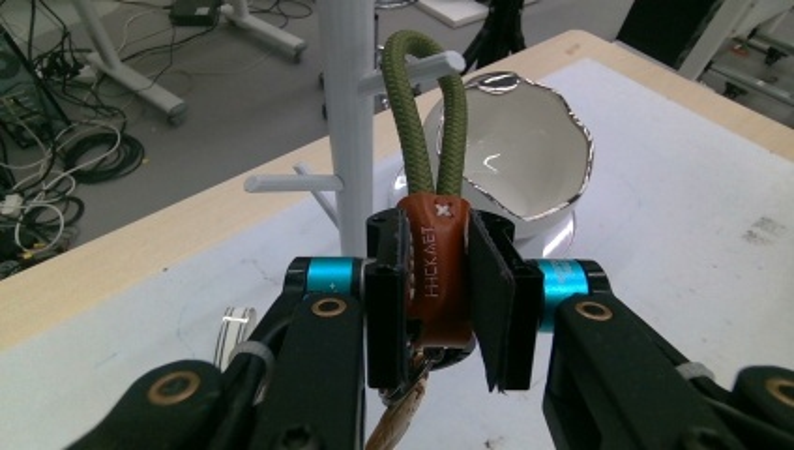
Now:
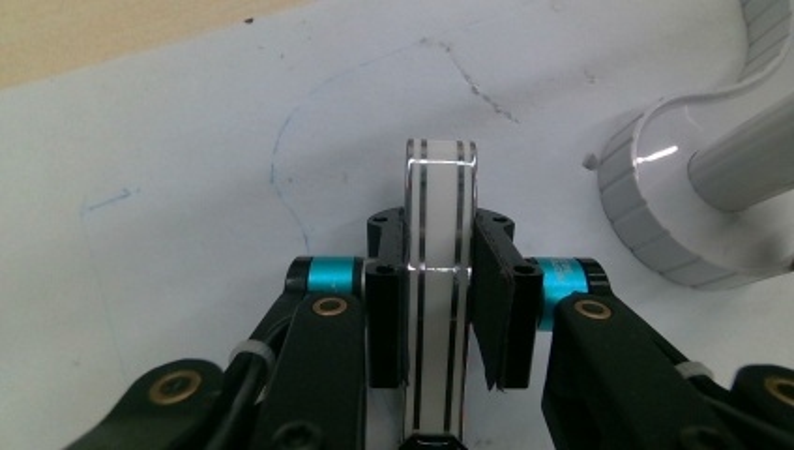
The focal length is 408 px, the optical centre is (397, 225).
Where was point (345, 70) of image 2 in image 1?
[209, 281]
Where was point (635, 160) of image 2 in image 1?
hidden
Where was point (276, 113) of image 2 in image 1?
[178, 306]
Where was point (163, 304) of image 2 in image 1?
hidden
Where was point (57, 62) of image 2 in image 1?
[73, 305]
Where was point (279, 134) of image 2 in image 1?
[180, 315]
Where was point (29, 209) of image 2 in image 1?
[71, 371]
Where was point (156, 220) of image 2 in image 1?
[128, 362]
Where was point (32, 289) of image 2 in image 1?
[75, 403]
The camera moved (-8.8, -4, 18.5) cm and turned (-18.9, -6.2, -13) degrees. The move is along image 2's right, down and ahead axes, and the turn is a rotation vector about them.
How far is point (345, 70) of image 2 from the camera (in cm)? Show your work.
In image 1: (209, 281)
Lens distortion: small
With the camera's turn undone = (209, 281) rotated by (18.9, 6.2, 13) degrees = (264, 108)
Shift in x = 264 − 345 = -81 px
Pixels from centre = 264 − 397 = -133 px
Depth = (focal length × move right − pixels from centre × move ahead) / shift = (408 × (-8.8) − (-133) × 18.5) / (-81) = (-3590.4 − (-2460.5)) / (-81) = -1129.9 / (-81) = 13.9 cm
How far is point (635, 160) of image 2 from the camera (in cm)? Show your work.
In image 1: hidden, so can't triangulate
Depth by eye ≈ 11.5 cm
